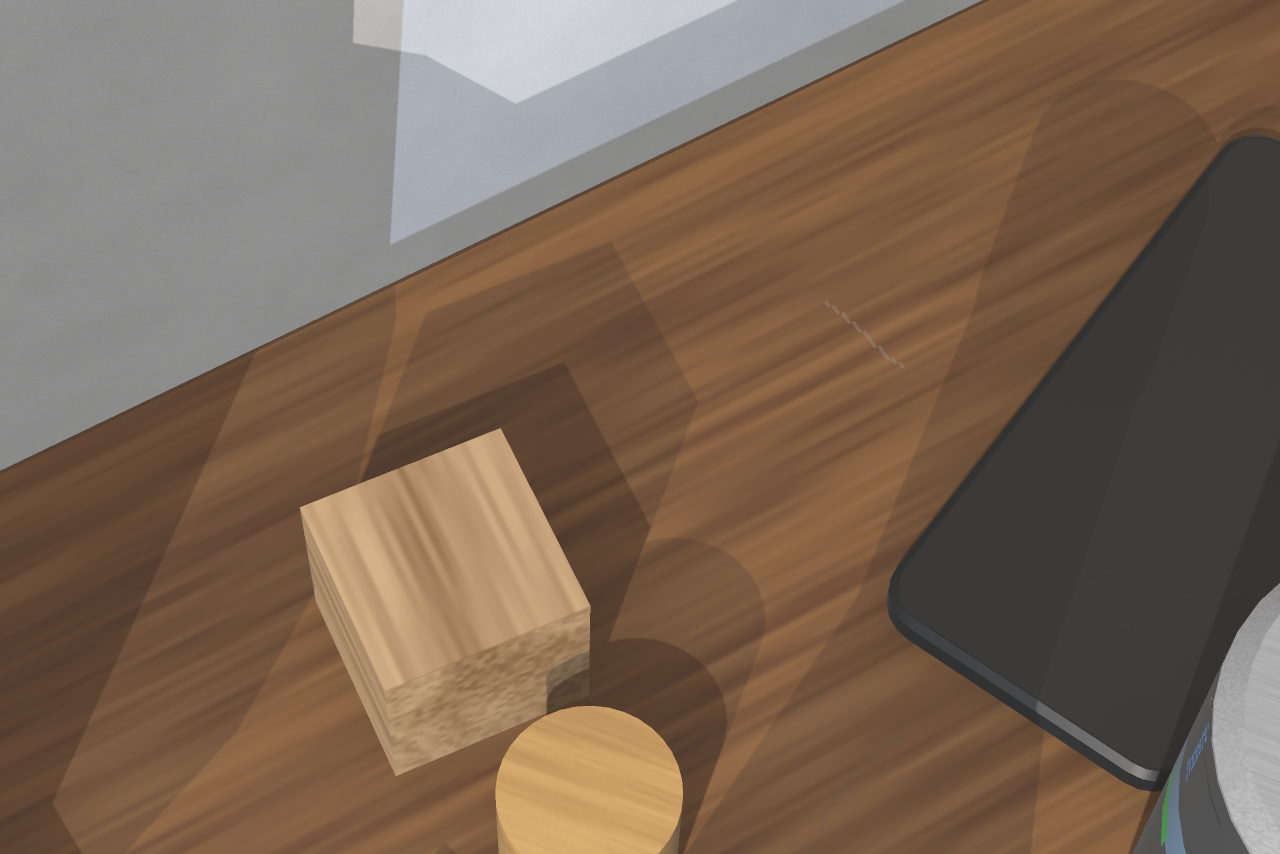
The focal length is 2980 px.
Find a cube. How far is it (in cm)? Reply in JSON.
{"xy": [449, 600], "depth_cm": 53.8}
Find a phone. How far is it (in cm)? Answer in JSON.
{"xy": [1127, 495], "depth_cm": 58.8}
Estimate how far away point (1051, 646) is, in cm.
57.1
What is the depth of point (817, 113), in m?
0.640
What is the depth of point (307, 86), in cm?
64.7
